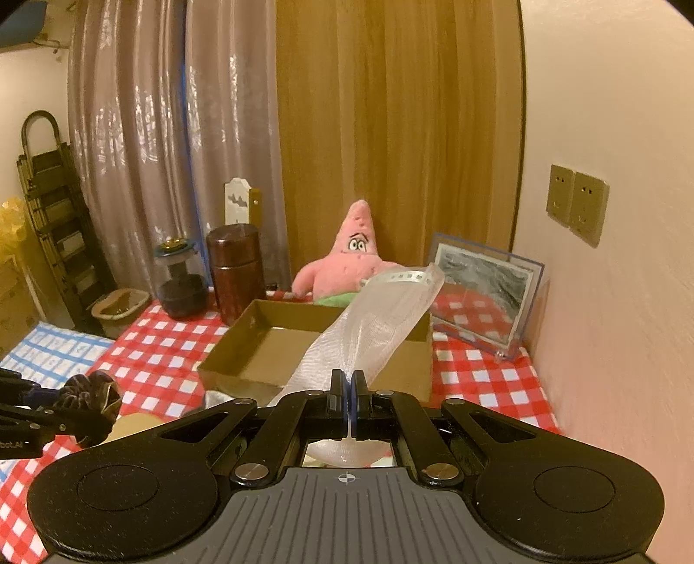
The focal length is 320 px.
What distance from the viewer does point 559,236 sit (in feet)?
1.430

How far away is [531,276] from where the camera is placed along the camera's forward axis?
46.9cm

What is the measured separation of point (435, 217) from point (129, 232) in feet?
6.223

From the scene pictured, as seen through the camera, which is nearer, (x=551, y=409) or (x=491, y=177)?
(x=551, y=409)

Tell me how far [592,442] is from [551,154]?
0.450m

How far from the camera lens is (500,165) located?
1.855 ft

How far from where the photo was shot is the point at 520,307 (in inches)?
19.12

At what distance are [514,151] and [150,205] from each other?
1837mm

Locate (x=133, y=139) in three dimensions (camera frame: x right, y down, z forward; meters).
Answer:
(-1.227, -0.930, 1.402)

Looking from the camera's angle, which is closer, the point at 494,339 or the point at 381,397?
the point at 381,397

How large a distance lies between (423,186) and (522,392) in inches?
16.89

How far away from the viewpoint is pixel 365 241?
622mm

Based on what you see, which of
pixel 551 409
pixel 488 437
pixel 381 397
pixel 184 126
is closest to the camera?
pixel 488 437

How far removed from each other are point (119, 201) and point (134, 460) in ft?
7.081

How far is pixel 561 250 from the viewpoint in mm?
429

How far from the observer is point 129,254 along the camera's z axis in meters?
1.783

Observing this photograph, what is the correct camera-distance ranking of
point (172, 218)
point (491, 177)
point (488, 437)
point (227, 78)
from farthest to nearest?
point (172, 218)
point (227, 78)
point (491, 177)
point (488, 437)

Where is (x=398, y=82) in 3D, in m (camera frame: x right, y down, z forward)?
(0.099, -0.416, 0.513)

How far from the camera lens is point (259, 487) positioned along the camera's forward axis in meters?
0.052

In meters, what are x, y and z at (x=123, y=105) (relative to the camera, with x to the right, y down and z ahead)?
(-1.272, -1.113, 1.269)

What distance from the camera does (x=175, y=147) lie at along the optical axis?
136.7 cm

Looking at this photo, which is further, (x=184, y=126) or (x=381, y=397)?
(x=184, y=126)

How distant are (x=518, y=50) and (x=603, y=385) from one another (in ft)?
2.017
